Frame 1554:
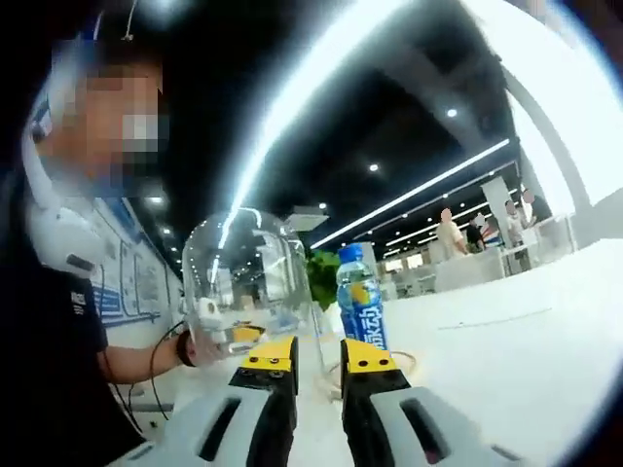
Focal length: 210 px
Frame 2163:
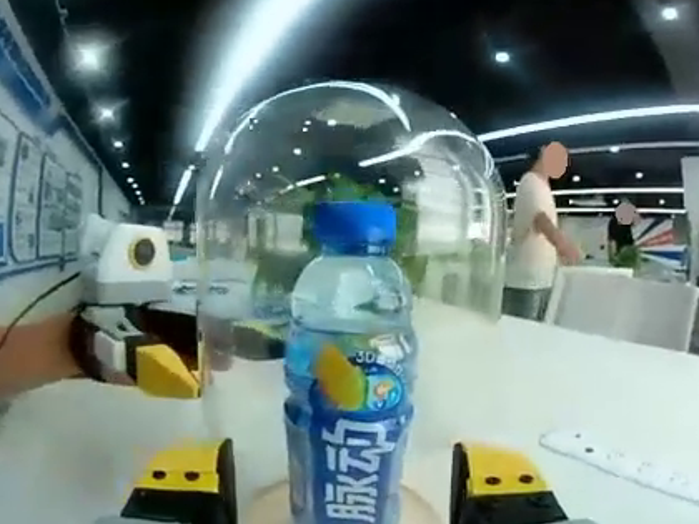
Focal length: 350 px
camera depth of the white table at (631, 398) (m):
0.37
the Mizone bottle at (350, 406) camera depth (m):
0.15
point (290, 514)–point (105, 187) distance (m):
6.22
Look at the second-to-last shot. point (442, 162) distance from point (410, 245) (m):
2.74
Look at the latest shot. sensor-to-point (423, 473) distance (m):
0.28
